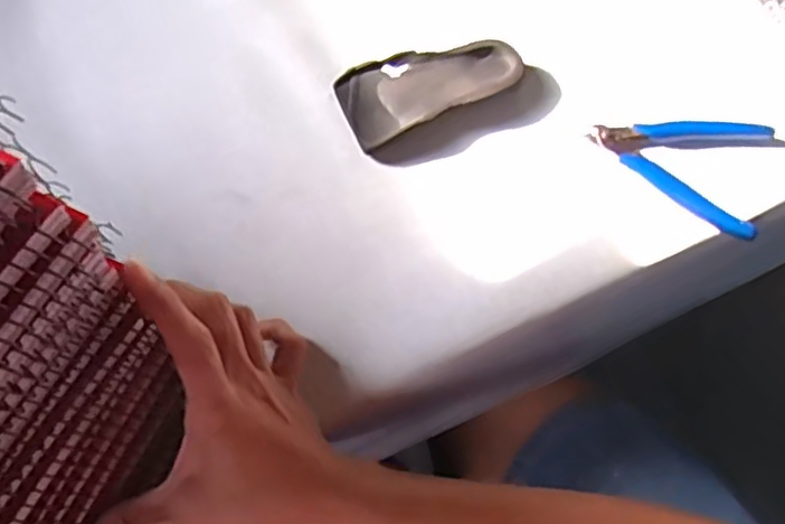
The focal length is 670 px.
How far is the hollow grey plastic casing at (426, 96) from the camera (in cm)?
44.2
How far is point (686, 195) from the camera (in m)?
0.432
